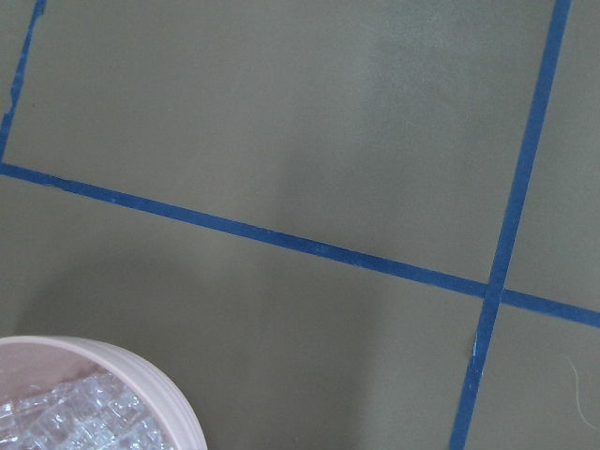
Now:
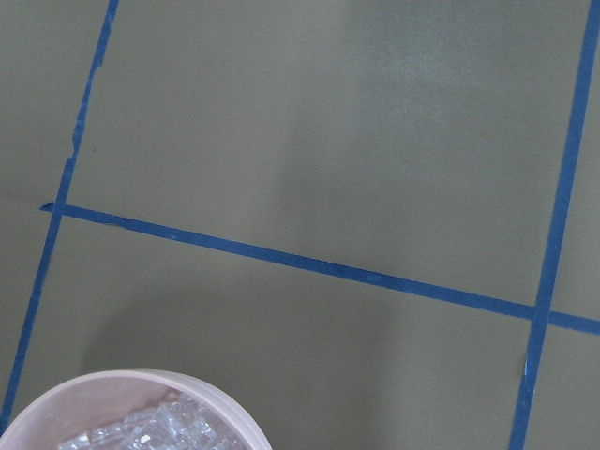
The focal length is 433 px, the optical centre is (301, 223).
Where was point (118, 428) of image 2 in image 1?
[45, 399]
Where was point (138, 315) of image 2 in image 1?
[74, 282]
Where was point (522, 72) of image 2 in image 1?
[489, 32]
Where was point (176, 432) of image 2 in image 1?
[102, 404]
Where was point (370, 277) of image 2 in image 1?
[318, 249]
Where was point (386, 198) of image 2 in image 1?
[338, 164]
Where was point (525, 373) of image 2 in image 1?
[474, 354]
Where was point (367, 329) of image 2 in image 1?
[312, 303]
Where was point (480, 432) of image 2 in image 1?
[424, 414]
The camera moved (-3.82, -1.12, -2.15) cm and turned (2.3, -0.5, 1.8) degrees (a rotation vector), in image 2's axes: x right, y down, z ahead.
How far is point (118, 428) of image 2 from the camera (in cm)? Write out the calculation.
Same point in image 1: (45, 399)
Lens distortion: small
Corrected for the turn = (45, 399) rotated by (-2.3, 0.5, -1.8) degrees = (52, 427)
Disparity in x = 52 - 118 = -66 px
Pixels from centre = 52 - 301 = -249 px
Depth = (focal length * move right - pixels from centre * move ahead) / disparity = (433 * (-3.82) - (-249) * (-2.15)) / (-66) = (-1654.06 - 535.35) / (-66) = -2189.41 / (-66) = 33.2 cm
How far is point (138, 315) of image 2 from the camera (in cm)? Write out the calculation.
Same point in image 1: (74, 282)
Lens distortion: small
Corrected for the turn = (74, 282) rotated by (-2.3, 0.5, -1.8) degrees = (80, 307)
Disparity in x = 80 - 138 = -58 px
Pixels from centre = 80 - 301 = -221 px
Depth = (focal length * move right - pixels from centre * move ahead) / disparity = (433 * (-3.82) - (-221) * (-2.15)) / (-58) = (-1654.06 - 475.15) / (-58) = -2129.21 / (-58) = 36.7 cm
